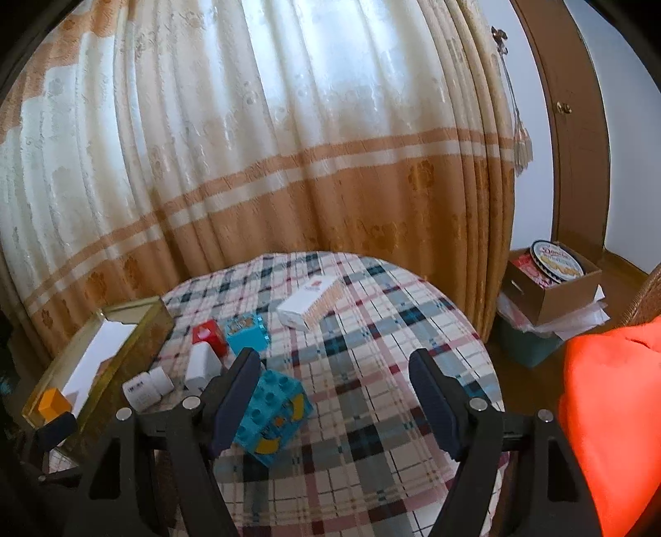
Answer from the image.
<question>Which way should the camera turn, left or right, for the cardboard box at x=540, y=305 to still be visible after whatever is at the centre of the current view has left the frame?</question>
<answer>right</answer>
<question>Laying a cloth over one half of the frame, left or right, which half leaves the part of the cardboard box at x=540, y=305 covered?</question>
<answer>right</answer>
